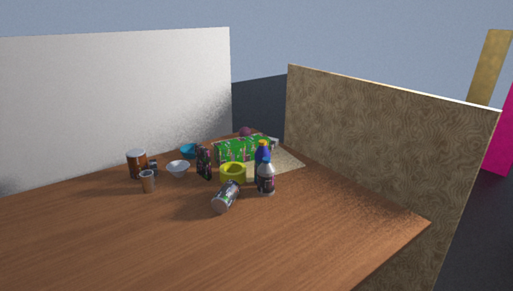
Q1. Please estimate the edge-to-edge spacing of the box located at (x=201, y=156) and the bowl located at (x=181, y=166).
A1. 2.4 cm

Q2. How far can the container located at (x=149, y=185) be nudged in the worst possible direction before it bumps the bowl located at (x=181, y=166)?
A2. 7.0 cm

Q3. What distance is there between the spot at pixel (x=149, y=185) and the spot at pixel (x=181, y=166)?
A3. 18.0 cm

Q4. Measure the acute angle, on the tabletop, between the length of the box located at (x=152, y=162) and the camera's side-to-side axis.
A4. 70°

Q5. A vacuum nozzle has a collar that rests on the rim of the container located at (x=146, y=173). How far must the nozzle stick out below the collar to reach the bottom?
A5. 7.0 cm

